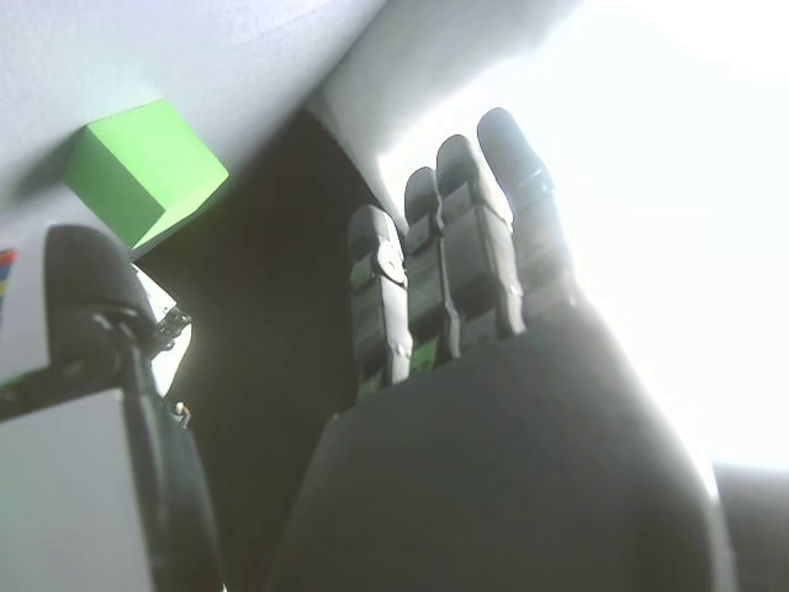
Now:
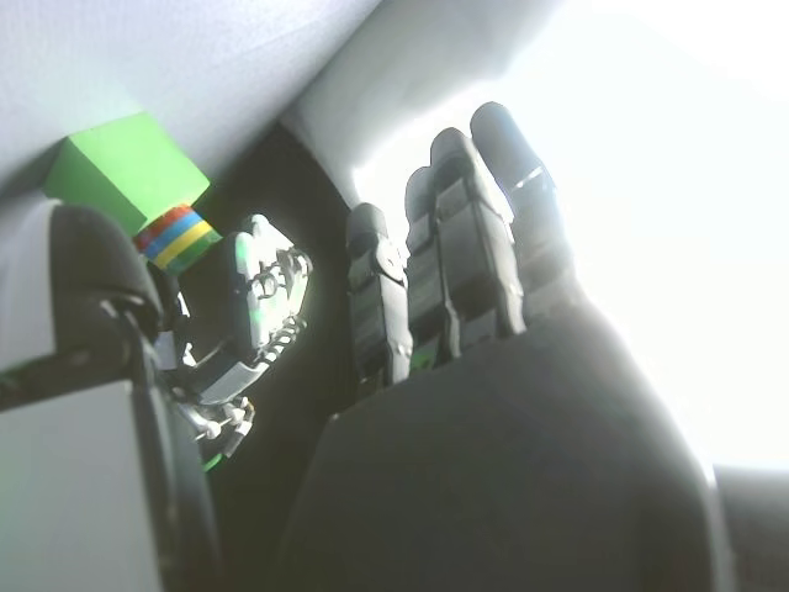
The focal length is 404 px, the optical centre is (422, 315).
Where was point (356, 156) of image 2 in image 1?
[382, 142]
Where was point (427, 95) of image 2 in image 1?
[456, 75]
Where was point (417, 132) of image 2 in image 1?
[445, 115]
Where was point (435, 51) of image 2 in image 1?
[465, 26]
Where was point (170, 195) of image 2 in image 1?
[189, 185]
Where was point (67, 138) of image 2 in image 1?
[85, 127]
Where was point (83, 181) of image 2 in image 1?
[101, 172]
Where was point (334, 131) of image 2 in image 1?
[359, 116]
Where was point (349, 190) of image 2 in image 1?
[375, 178]
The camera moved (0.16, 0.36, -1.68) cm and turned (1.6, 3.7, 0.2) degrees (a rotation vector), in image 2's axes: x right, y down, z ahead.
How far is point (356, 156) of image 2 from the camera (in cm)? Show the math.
Match in image 1: (382, 142)
Lens distortion: small
Corrected for the turn = (382, 142) rotated by (-1.6, -3.7, -0.2) degrees = (355, 154)
Parallax in y = 154 - 156 = -2 px, too small to triangulate
Depth ≈ 54.4 cm
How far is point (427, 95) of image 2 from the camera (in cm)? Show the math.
Match in image 1: (456, 75)
Lens distortion: small
Corrected for the turn = (456, 75) rotated by (-1.6, -3.7, -0.2) degrees = (429, 91)
Parallax in y = 91 - 95 = -4 px, too small to triangulate
Depth ≈ 44.2 cm
